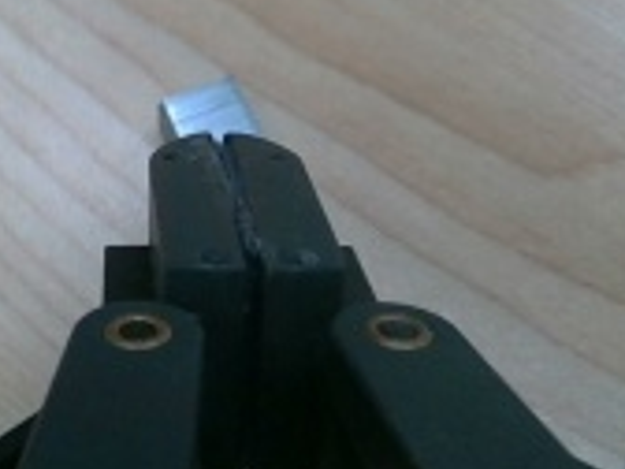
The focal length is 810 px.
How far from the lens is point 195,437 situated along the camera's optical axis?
0.062m

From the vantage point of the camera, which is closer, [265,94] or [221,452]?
[221,452]

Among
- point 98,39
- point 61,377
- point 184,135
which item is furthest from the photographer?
point 98,39

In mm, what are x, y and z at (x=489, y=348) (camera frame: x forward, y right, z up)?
(125, 24, -16)

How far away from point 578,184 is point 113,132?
0.244 feet

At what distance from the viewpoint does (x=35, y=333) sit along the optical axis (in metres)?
0.112

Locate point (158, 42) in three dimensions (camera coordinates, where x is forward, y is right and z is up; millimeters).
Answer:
(135, -26, 33)

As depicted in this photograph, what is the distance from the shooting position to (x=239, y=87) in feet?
0.440

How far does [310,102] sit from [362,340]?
68 mm

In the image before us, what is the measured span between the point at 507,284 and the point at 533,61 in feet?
0.136

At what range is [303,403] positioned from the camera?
0.272 ft

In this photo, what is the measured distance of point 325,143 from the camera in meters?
0.133

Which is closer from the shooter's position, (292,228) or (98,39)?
(292,228)

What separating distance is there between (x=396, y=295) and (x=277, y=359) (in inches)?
1.85

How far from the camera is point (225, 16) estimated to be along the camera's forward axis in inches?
5.48

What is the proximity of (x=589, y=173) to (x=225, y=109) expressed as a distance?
5.9cm

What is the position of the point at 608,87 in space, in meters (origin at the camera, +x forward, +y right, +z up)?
(0.146, 0.049, 0.025)

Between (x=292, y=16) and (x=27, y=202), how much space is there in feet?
0.186

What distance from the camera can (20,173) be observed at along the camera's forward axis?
12.1 centimetres

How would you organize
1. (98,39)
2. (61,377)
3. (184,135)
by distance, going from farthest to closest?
(98,39), (184,135), (61,377)

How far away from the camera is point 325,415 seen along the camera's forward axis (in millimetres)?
81

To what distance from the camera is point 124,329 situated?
0.074 meters
